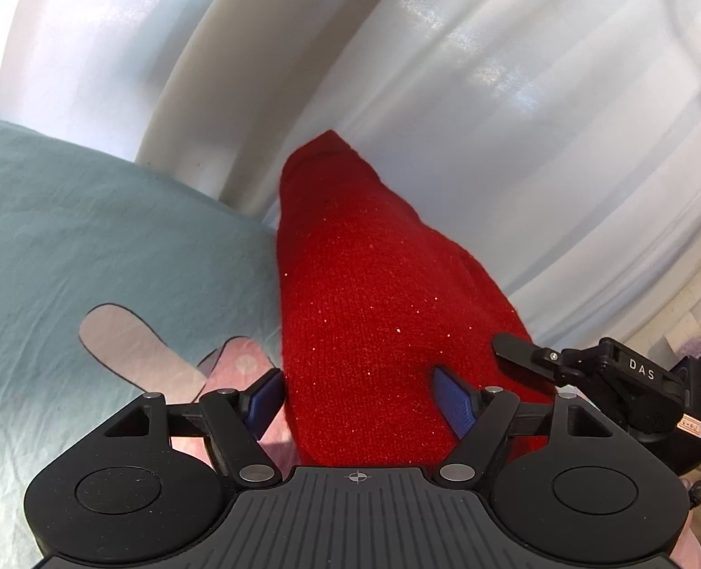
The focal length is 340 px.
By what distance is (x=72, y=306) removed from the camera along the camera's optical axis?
13.7 cm

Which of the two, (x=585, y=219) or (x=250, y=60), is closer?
(x=250, y=60)

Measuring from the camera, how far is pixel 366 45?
23.7 centimetres

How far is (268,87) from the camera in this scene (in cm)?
24.5

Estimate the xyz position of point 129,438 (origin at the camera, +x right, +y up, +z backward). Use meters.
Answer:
(-0.054, -0.037, -0.064)

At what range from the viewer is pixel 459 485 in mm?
56

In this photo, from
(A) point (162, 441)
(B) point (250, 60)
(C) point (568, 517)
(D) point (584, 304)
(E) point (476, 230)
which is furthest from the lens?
(D) point (584, 304)

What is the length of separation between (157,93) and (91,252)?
0.160 metres

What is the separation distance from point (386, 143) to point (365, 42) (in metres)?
0.100

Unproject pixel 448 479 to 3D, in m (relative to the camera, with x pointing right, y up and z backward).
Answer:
(0.019, -0.039, -0.058)

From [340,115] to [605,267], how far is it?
48.1 centimetres

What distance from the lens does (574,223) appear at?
392mm

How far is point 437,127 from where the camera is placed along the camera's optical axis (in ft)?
0.970

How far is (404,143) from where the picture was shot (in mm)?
305

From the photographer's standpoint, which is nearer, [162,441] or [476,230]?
[162,441]

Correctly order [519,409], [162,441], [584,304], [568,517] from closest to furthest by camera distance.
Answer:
[568,517] → [162,441] → [519,409] → [584,304]

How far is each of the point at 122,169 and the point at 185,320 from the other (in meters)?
0.151

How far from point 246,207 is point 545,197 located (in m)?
0.345

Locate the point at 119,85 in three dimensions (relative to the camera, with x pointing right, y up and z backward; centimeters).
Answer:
(-20.3, 17.5, -21.0)

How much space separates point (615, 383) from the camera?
135mm

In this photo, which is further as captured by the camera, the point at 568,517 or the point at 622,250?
the point at 622,250

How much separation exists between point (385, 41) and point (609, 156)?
30.6 centimetres

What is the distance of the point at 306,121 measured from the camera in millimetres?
279
